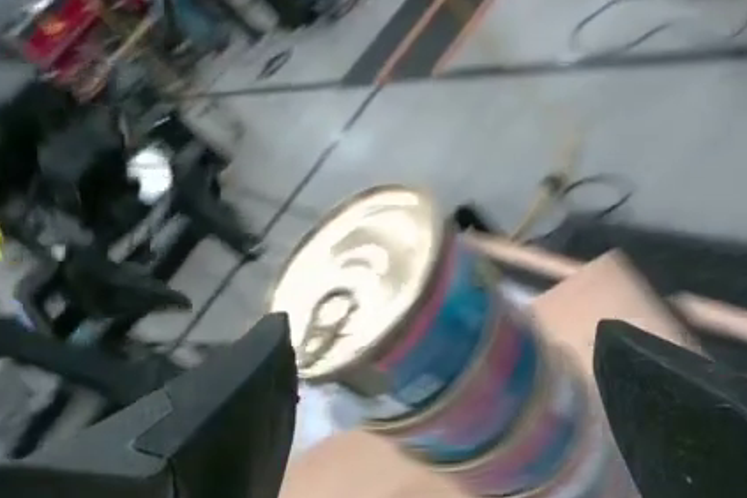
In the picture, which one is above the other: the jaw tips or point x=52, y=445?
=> the jaw tips
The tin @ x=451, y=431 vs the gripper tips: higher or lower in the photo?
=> lower
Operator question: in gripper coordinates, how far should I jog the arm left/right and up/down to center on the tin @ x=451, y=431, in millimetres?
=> right by 8 millimeters / down by 83 millimeters
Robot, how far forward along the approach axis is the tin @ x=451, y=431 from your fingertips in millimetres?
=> 76 millimeters
